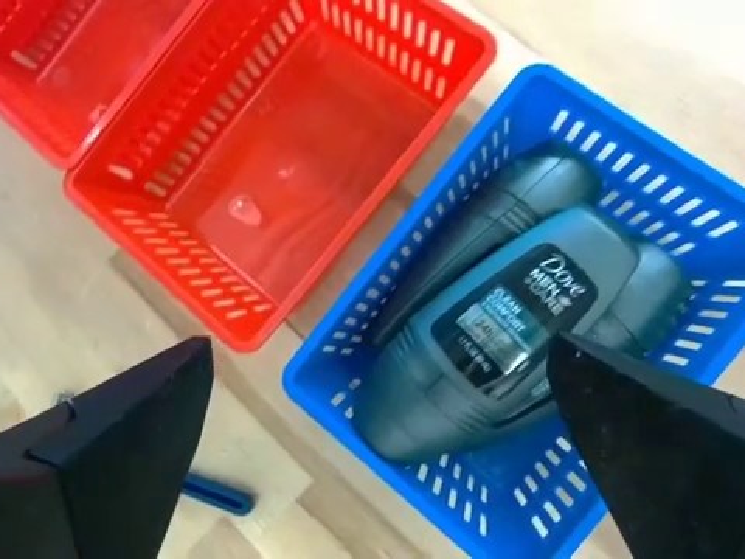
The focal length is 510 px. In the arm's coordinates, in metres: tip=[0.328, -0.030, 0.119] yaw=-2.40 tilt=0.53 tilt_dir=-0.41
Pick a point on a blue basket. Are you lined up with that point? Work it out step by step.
Blue basket: at (720, 233)
Where the gripper would land: (419, 356)
Gap right in the image ≈ 0.108 m
Gap up in the image ≈ 0.044 m
Image right, in the arm's axes = (cos(yaw), sin(yaw)) = (cos(-2.40), sin(-2.40)) = (-0.737, -0.675)
Image up, in the arm's axes = (-sin(yaw), cos(yaw)) = (0.675, -0.737)
Move = gap right × image right + gap up × image up = 0.108 × (-0.737, -0.675) + 0.044 × (0.675, -0.737) = (-0.050, -0.105) m
Goal = tip + move = (0.328, -0.030) + (-0.050, -0.105) = (0.278, -0.135) m
Distance to move = √((-0.050)² + (-0.105)²) = 0.116 m
Lined up (within 0.02 m)? 0.116 ≥ 0.02, so no
